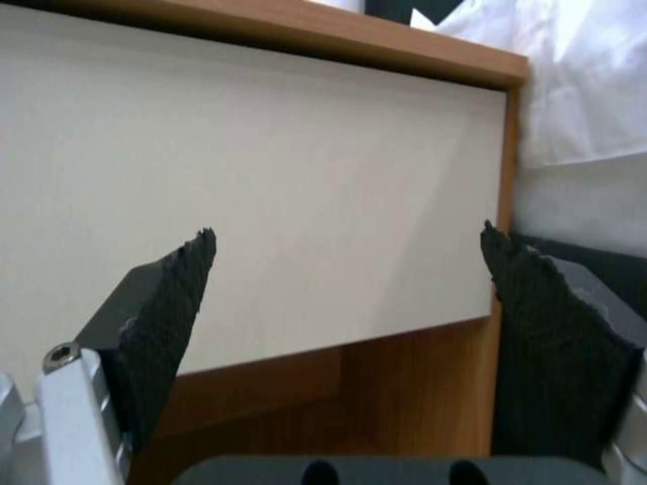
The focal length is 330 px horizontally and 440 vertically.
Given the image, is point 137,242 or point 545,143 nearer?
point 137,242

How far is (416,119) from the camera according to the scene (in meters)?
0.244

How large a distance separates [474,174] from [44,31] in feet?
0.938

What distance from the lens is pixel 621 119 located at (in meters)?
0.199

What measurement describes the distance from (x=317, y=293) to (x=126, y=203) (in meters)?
0.125

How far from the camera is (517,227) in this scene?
0.301 m

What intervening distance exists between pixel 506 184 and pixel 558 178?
0.041 m

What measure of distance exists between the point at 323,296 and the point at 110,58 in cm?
16.2

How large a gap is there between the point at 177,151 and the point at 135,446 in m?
0.136

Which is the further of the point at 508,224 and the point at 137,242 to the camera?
the point at 508,224

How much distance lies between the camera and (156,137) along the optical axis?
17.9cm

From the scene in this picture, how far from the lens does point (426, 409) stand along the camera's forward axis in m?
0.396

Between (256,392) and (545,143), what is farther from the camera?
(256,392)

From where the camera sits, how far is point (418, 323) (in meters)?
0.281

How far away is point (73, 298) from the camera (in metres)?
0.177

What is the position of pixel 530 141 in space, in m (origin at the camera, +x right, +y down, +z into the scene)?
(0.167, -0.062, 0.264)

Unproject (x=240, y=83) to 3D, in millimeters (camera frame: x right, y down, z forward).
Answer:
(-48, -70, 191)

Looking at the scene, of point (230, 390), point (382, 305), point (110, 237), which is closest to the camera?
point (110, 237)

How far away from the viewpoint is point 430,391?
387mm

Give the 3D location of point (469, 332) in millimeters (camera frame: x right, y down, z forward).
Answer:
(147, 67, 330)

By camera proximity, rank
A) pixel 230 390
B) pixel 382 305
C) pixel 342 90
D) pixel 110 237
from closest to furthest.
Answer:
pixel 110 237 → pixel 342 90 → pixel 382 305 → pixel 230 390

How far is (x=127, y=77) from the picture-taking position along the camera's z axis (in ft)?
0.554

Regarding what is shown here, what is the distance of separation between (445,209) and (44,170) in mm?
263
